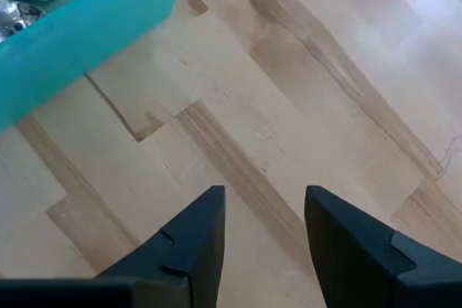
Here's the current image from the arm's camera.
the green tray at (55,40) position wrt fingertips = left 88 millimeters; up 45 millimeters; forward 59 millimeters
